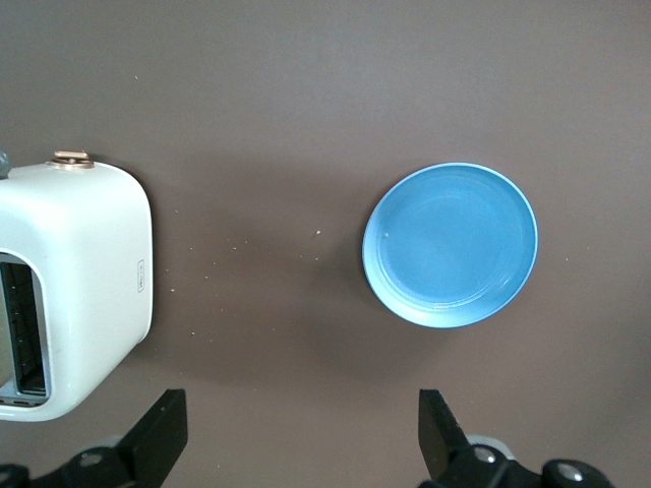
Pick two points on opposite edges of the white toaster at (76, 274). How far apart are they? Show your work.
True size: about 24.7 cm
Endpoints: (76, 153), (76, 405)
Size in the image = 405 - 153 = 252 px
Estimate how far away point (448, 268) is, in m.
0.48
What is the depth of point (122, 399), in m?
0.55
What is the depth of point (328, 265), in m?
0.48
